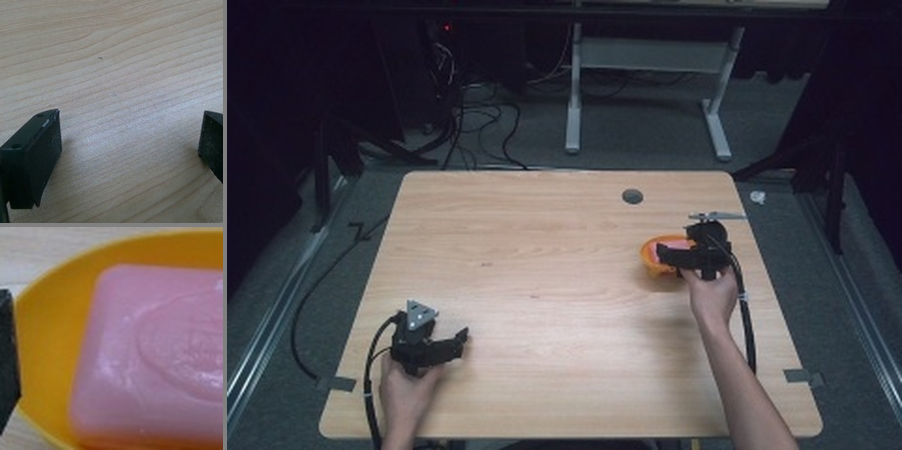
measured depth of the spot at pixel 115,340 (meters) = 0.139
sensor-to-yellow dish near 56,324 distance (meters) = 0.157
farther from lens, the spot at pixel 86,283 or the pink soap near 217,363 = spot at pixel 86,283
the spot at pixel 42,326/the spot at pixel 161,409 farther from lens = spot at pixel 42,326
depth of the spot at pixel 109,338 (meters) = 0.140
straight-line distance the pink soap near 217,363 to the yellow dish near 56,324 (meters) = 0.053
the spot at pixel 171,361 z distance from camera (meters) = 0.134
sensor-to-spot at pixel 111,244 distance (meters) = 0.153
